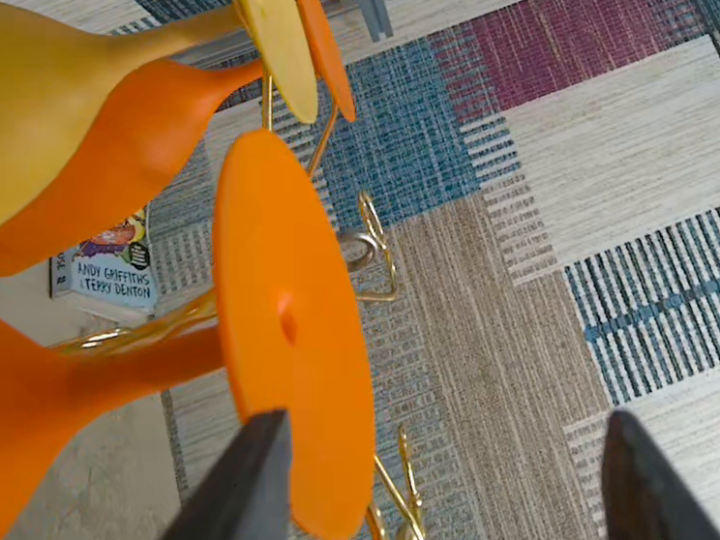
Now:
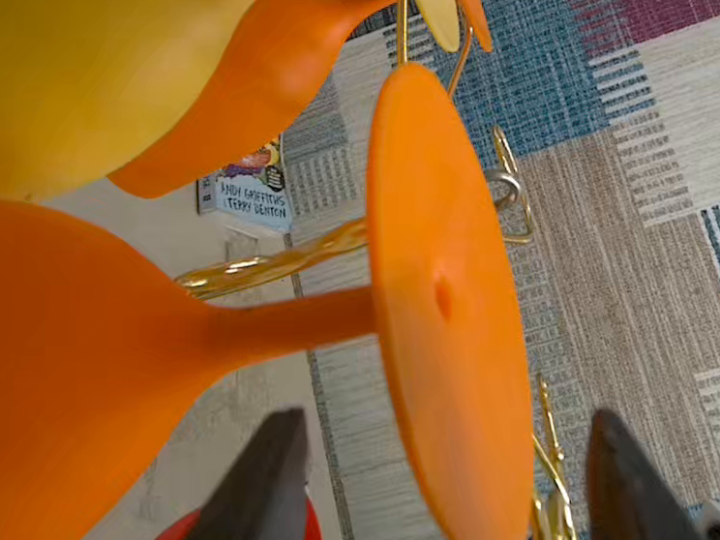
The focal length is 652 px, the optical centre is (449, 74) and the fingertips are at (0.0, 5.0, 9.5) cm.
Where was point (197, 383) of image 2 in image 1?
[59, 435]
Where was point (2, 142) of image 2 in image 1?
out of view
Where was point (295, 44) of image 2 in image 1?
[163, 117]
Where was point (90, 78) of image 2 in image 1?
out of view
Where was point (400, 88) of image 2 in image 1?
[247, 145]
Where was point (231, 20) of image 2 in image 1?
[97, 97]
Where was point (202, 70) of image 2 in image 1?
[65, 145]
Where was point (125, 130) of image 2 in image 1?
out of view
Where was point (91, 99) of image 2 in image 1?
out of view
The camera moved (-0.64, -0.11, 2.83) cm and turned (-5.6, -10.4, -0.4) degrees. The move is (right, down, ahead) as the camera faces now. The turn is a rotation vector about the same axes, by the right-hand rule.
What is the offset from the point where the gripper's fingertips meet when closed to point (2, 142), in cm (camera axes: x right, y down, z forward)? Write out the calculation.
In image 1: out of view, so can't triangulate
Depth by eye ≈ 17.1 cm
Right of the camera = (x - centre x) × depth / focal length = (2 - 449) × 17.1 / 652 = -11.7 cm
Down from the camera = (y - centre y) × depth / focal length = (142 - 74) × 17.1 / 652 = 1.8 cm
Offset = (right, down, depth) - fingertips = (-11.7, 1.8, 17.1) - (0.0, 5.0, 9.5) = (-11.7, -3.2, 7.6) cm
Between the fingers? no
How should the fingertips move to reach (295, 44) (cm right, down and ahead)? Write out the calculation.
In image 1: (163, 117)
Lens distortion: small
With the camera's turn undone = (163, 117) rotated by (5.6, 10.4, 0.4) degrees = (295, 51)
Parallax in y = 51 - 44 = 7 px, too small to triangulate
Depth by eye ≈ 27.2 cm
Right of the camera = (x - centre x) × depth / focal length = (295 - 449) × 27.2 / 652 = -6.4 cm
Down from the camera = (y - centre y) × depth / focal length = (44 - 74) × 27.2 / 652 = -1.3 cm
Offset = (right, down, depth) - fingertips = (-6.4, -1.3, 27.2) - (0.0, 5.0, 9.5) = (-6.4, -6.3, 17.7) cm
Between the fingers? no
